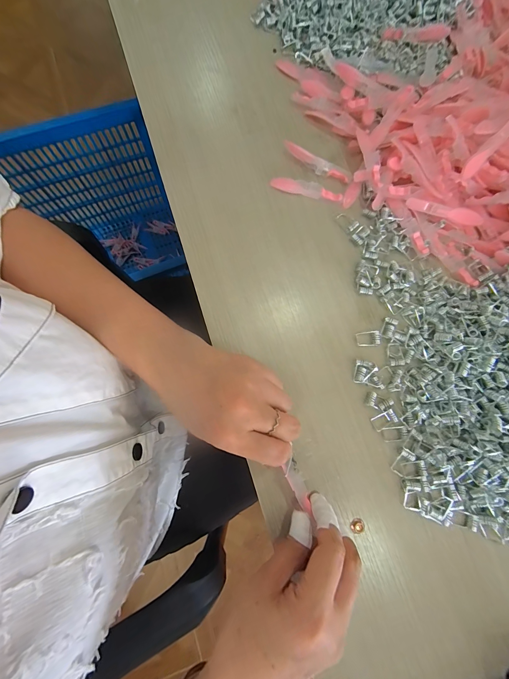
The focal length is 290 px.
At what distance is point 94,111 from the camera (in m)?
0.701

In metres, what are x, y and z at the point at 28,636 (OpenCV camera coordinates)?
(-0.124, 0.163, 0.157)

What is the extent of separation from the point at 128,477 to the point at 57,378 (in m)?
0.102

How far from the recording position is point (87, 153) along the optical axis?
78.2 cm

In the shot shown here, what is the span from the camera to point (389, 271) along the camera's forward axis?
0.295 m

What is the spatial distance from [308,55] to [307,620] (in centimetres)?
52.8

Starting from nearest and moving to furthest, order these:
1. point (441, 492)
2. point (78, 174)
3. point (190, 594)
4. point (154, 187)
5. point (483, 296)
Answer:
point (441, 492), point (483, 296), point (190, 594), point (78, 174), point (154, 187)

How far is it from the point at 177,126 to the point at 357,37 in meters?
0.249

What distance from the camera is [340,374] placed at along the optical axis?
0.277m

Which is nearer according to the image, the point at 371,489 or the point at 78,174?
the point at 371,489

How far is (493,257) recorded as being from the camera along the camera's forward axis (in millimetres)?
301

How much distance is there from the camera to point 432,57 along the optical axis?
338 millimetres

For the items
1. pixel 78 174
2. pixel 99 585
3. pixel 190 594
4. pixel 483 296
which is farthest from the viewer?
pixel 78 174

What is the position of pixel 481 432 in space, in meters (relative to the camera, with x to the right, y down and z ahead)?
(0.208, 0.085, 0.262)

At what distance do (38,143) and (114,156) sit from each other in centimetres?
17.9

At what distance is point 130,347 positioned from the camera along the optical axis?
0.235m

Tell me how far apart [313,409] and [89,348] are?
19.5cm

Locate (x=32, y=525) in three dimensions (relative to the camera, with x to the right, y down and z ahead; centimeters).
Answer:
(-13.7, 11.5, 17.7)

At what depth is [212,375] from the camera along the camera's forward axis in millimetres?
219

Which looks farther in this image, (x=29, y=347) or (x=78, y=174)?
(x=78, y=174)

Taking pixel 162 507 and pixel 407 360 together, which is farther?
pixel 162 507

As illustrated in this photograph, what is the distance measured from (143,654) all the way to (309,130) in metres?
0.615

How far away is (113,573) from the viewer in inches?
8.01
